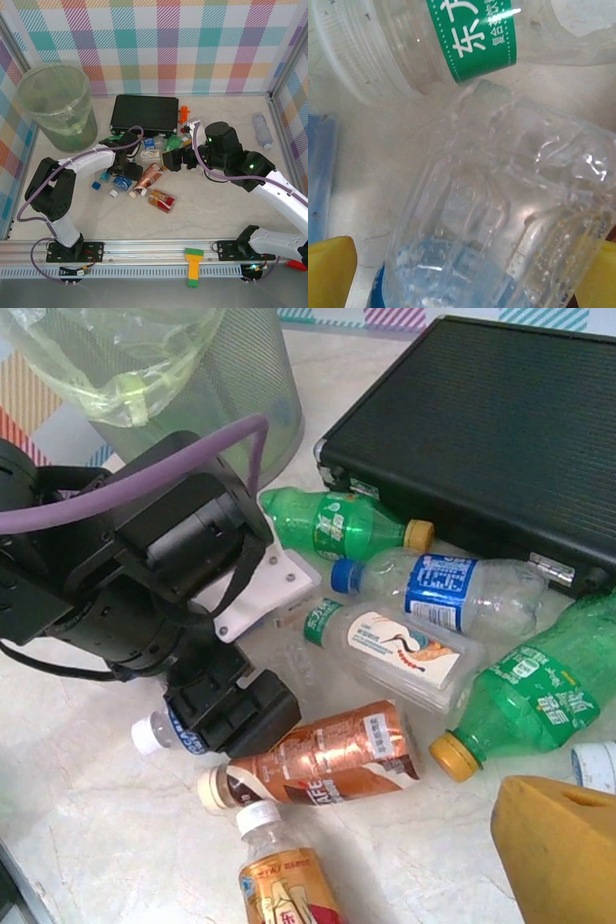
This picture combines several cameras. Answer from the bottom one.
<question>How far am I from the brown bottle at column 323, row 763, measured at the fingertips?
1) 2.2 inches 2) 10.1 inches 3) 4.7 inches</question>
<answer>2</answer>
